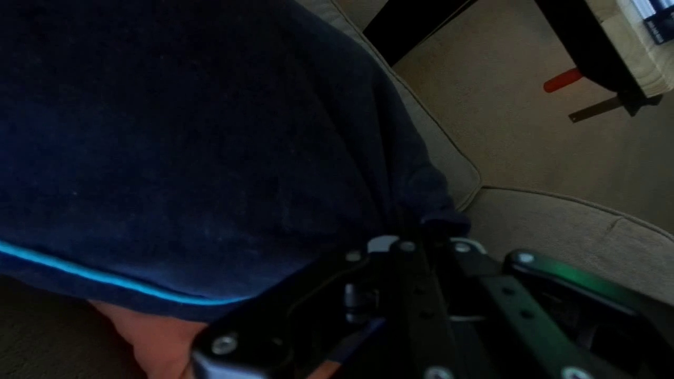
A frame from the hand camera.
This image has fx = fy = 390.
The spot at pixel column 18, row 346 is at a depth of 25.5 cm.
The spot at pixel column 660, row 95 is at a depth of 51.2 cm.
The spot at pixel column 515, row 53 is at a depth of 135.7 cm.
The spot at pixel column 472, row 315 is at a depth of 10.2 cm.
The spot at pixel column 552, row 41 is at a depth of 143.2 cm.
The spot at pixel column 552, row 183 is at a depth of 137.0 cm.
